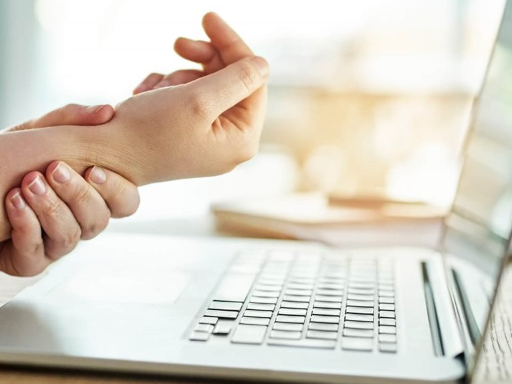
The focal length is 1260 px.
Ranking the laptop keyboard and the blurred book at pixel x=329, y=219 by depth, the farther comes out as the blurred book.
In real life, the keyboard key at pixel x=307, y=343 is about 1.3 inches long.
In terms of distance to the camera, between the laptop trackpad and the keyboard key at pixel x=307, y=343 the larger belongs to the laptop trackpad.
